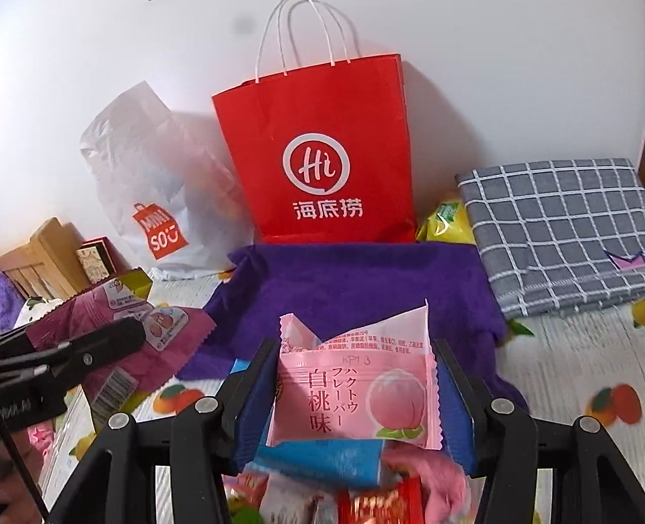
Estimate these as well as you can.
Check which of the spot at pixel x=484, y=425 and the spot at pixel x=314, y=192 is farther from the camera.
the spot at pixel x=314, y=192
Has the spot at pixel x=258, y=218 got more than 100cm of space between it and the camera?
nope
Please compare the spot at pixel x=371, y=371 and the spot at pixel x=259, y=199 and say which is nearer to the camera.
the spot at pixel x=371, y=371
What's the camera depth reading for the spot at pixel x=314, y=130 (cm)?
34.1cm
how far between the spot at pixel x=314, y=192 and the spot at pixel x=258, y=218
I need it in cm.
10.1cm
